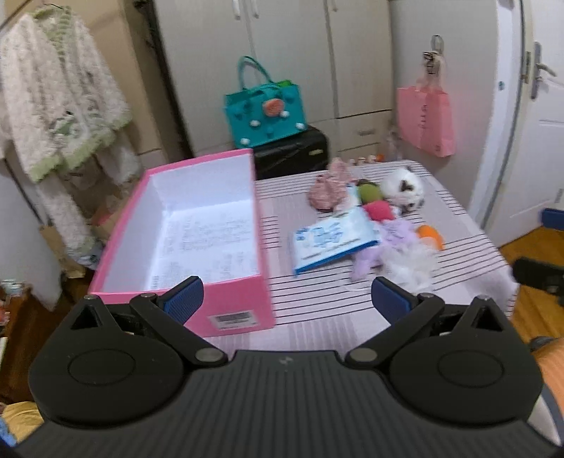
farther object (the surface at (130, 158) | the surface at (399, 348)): the surface at (130, 158)
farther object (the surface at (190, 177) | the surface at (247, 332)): the surface at (190, 177)
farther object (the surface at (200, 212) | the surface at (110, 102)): the surface at (110, 102)
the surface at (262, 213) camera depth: 19.2 inches
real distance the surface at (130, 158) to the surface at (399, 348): 51.6 inches
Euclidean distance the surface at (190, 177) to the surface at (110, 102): 29.1 inches
